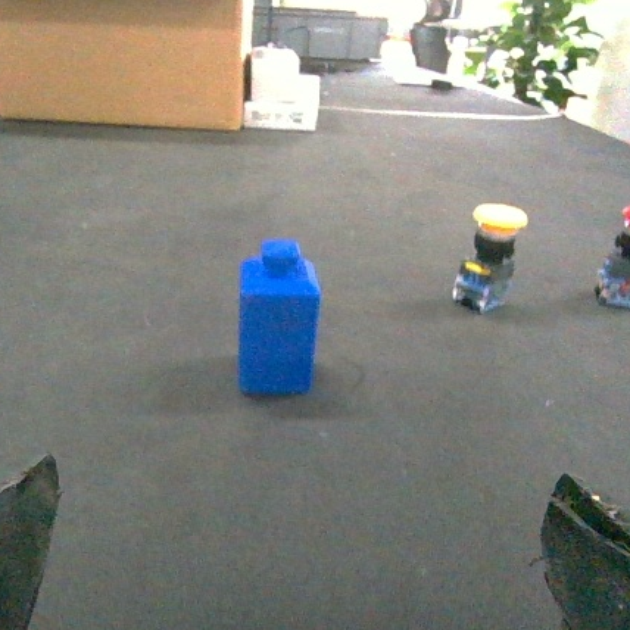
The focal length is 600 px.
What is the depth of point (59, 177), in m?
0.81
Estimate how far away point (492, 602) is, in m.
0.26
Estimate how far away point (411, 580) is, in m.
0.27
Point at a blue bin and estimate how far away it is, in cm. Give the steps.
Pixel: (278, 292)
Opposite edges: (277, 393), (281, 240)
Size in the image = sqrt((281 - 277)^2 + (393 - 240)^2) = 153 px
True size ≈ 9.5 cm
Depth = focal length * true size / size in the image = 600 * 9.5 / 153 = 37.3 cm
